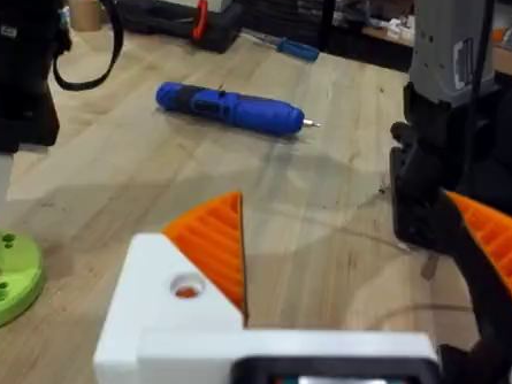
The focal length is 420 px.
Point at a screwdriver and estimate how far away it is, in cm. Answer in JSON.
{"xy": [234, 108], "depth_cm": 56.0}
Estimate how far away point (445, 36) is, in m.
0.351
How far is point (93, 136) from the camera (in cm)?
50.6
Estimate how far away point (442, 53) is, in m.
0.361
